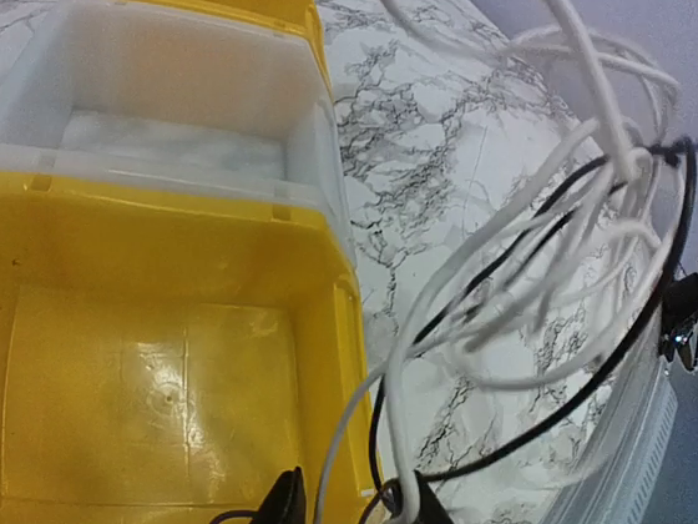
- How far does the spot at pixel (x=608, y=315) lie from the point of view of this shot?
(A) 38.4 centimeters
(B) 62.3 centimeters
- A
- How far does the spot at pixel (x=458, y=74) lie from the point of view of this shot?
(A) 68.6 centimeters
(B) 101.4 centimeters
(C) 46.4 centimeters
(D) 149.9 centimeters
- C
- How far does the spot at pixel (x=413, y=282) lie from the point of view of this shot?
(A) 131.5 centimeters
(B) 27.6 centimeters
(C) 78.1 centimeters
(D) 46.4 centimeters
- B
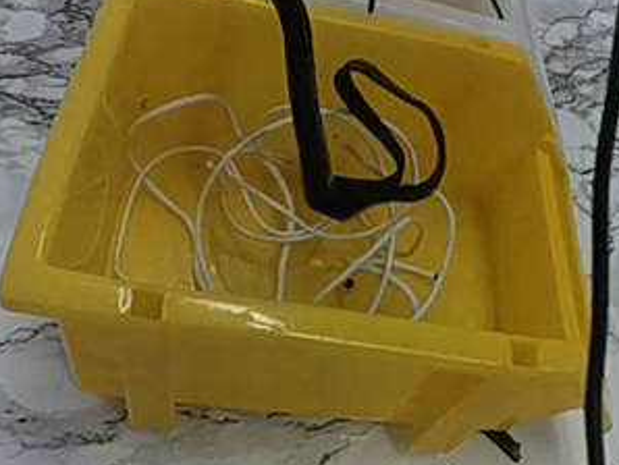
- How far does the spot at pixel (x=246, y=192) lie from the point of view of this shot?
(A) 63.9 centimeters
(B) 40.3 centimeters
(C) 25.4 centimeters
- C
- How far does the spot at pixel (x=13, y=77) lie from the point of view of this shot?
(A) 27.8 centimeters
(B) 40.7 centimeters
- A
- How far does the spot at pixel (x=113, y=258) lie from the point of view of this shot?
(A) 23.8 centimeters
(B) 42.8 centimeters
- A
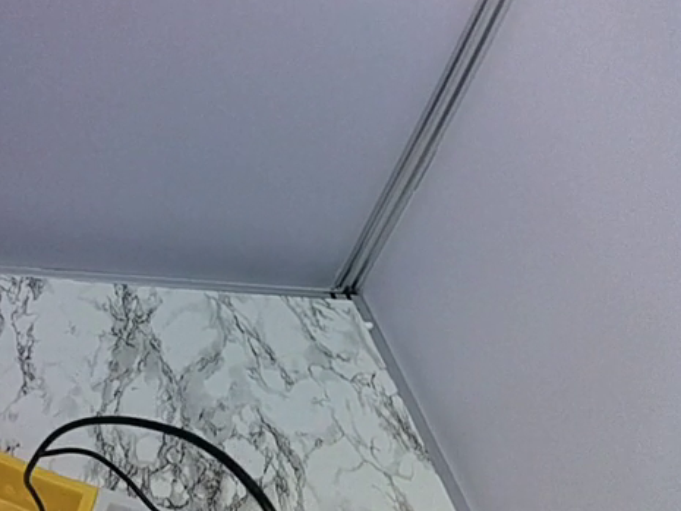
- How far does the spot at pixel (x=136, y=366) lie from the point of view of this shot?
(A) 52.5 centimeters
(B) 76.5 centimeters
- A
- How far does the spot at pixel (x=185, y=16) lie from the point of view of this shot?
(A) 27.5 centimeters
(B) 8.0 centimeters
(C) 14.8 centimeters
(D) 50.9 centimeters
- D
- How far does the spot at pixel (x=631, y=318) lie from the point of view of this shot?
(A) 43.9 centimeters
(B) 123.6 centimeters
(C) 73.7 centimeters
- A
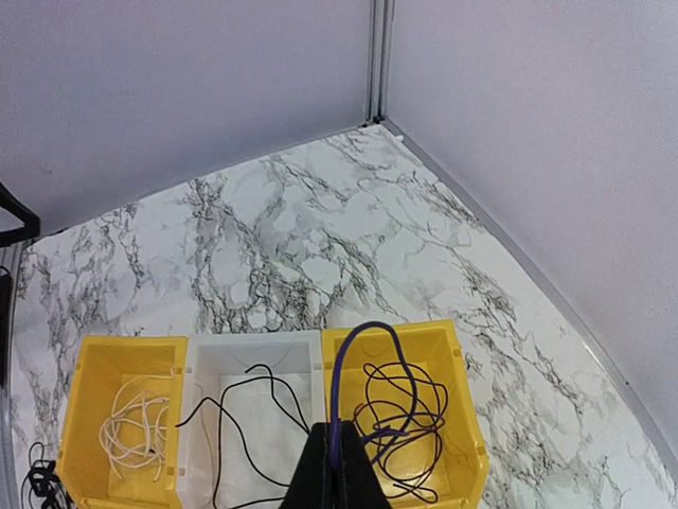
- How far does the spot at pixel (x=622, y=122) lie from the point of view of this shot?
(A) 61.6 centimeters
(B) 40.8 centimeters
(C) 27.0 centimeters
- C
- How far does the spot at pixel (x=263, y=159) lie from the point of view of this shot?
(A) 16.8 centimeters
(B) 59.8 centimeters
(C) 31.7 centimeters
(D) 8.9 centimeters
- B
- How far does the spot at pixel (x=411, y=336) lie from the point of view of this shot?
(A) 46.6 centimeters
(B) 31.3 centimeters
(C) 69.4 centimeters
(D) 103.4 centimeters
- B
